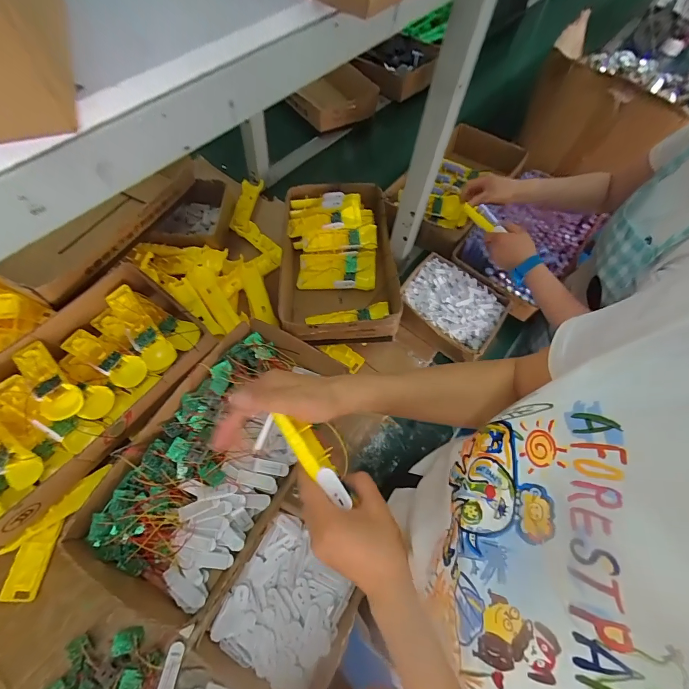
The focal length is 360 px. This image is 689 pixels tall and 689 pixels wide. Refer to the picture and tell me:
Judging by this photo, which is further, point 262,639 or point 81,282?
point 81,282

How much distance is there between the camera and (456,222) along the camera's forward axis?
79.5cm

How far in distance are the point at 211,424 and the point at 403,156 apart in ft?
3.169

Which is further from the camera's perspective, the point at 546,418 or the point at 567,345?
the point at 567,345

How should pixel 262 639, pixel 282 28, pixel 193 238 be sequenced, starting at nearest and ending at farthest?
pixel 282 28 < pixel 262 639 < pixel 193 238

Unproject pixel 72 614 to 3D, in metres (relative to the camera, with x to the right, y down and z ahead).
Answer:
(-0.378, 0.374, 0.477)

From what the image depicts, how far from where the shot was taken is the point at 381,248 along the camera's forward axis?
29.17 inches

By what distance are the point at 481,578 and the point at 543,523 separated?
0.170 feet

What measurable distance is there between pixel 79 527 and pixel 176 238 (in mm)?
540

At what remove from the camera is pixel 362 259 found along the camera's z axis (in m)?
0.746

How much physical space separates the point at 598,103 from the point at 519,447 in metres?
0.916

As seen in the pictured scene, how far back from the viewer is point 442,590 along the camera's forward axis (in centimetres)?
24.6

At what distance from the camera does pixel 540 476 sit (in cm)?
23.3

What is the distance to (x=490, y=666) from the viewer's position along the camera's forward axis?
0.627 feet

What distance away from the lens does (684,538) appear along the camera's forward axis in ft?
0.509

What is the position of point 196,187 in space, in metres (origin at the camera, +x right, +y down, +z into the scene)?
(-0.330, -0.347, 0.794)

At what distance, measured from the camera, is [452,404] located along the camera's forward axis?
0.388 m

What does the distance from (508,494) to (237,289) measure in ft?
2.058

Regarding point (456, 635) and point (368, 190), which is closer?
point (456, 635)

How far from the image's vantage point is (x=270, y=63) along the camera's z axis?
280 millimetres

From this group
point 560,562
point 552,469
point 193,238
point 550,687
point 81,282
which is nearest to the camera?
point 550,687

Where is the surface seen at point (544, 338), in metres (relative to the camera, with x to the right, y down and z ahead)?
(0.443, -0.011, 0.806)

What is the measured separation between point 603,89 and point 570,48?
0.270 meters
